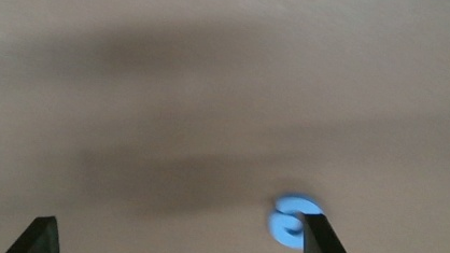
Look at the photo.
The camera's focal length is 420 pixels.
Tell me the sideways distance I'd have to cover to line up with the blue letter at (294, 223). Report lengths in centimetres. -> right 6.3 centimetres
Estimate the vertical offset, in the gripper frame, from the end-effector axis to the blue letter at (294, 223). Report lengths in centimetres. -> down 4.2 centimetres
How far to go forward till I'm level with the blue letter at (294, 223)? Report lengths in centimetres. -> approx. 8.0 centimetres
